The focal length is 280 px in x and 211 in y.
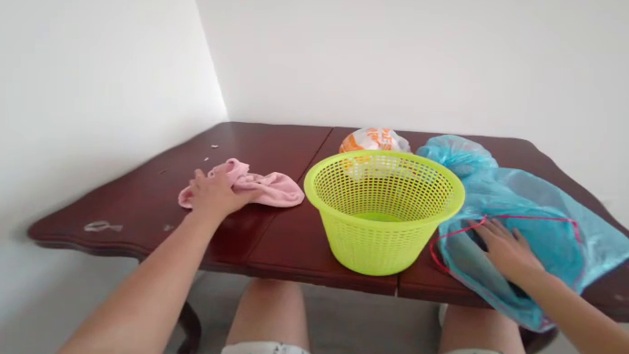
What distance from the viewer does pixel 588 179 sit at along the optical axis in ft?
3.773

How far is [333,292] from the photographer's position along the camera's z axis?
136.4cm

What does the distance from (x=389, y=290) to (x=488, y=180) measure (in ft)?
1.292

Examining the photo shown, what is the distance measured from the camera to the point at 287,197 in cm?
74.2

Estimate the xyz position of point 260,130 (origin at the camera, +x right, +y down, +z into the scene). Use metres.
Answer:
(-0.239, -0.283, 1.283)

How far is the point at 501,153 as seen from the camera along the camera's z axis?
3.254 feet

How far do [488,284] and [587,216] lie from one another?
33.4 centimetres

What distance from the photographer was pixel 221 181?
0.680 metres

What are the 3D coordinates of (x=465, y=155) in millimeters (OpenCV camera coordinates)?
(420, -78, 736)

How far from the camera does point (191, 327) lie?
114.4 centimetres

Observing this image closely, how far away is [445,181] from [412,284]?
10.15 inches

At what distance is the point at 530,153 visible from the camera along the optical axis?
0.972 metres

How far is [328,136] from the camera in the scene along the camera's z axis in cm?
120.0

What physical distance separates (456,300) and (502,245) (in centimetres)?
15.9

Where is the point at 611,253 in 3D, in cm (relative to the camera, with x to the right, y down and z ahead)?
(58.6, 20.2, 52.3)

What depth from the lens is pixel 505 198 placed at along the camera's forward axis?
0.559 metres

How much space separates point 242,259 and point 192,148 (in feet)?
2.203
